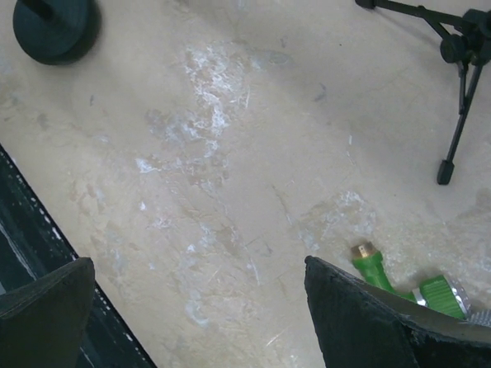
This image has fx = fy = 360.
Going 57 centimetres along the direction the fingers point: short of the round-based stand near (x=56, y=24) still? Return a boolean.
False

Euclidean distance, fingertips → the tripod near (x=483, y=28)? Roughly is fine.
About 29 centimetres

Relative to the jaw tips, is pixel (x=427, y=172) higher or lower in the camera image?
Higher

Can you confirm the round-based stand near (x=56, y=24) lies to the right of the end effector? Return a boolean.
False

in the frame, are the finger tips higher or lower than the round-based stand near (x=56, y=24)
Lower

